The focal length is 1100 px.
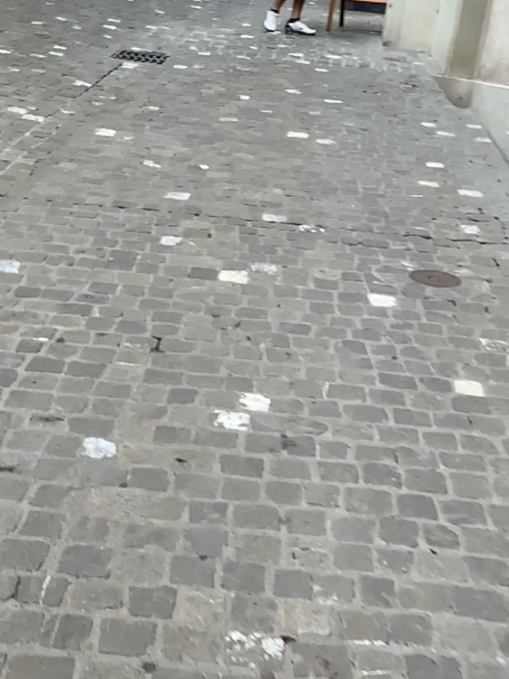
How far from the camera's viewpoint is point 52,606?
6.43 feet

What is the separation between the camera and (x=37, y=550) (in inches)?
83.5

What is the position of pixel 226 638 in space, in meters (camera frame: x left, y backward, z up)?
(0.05, -1.93, -0.53)

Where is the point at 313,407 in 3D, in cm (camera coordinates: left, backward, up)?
(-15, -282, -17)

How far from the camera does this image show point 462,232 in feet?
14.5

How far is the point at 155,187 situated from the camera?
457 cm

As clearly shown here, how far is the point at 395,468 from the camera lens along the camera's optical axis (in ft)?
8.41

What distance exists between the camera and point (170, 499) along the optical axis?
2.35 m

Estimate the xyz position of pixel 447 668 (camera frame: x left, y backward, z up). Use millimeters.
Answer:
(-337, -1916, -575)

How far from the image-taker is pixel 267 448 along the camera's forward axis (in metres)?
2.60

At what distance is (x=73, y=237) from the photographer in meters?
3.89

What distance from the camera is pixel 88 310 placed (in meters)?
3.29
